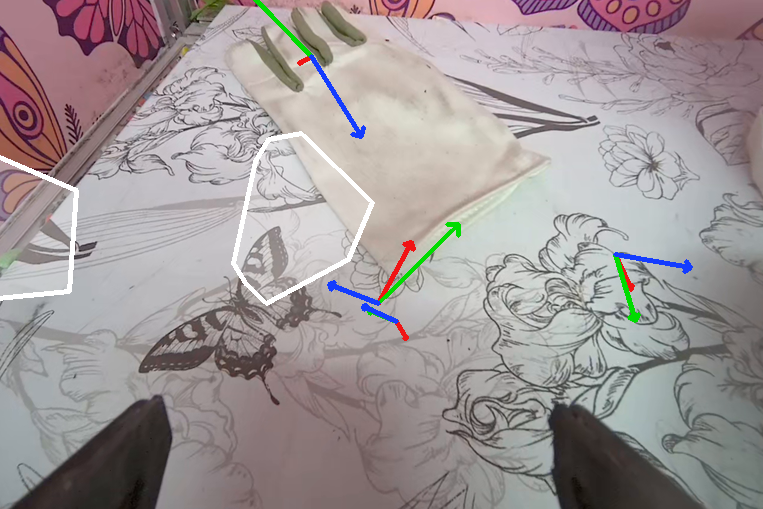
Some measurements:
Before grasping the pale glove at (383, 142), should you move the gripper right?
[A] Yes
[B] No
[A] Yes

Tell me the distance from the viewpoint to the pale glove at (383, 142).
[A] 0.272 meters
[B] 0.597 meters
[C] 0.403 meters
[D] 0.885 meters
[A] 0.272 meters

